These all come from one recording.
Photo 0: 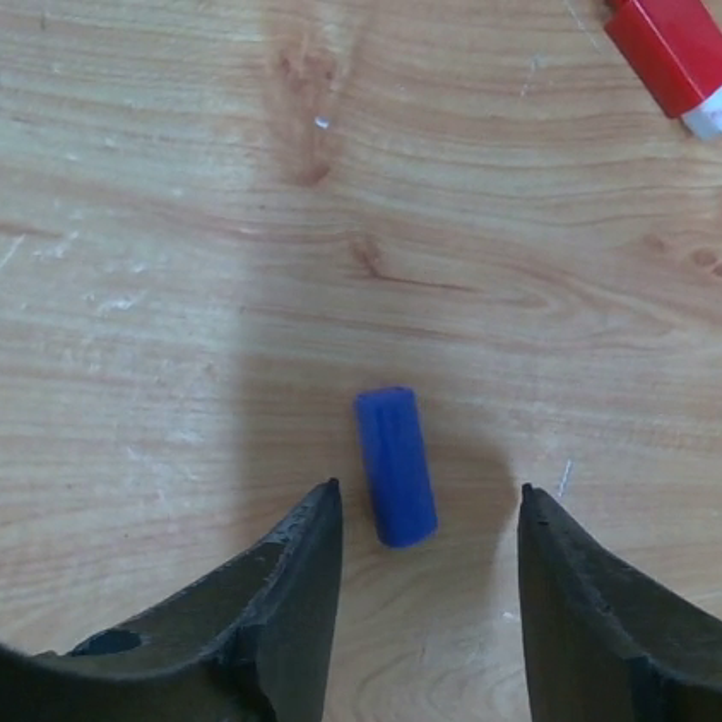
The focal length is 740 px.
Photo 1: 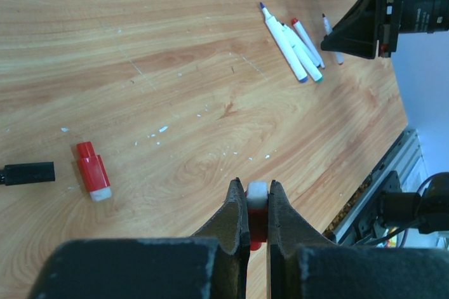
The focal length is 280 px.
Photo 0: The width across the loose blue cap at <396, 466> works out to 13 millimeters.
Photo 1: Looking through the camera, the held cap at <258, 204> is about 111 millimeters away.
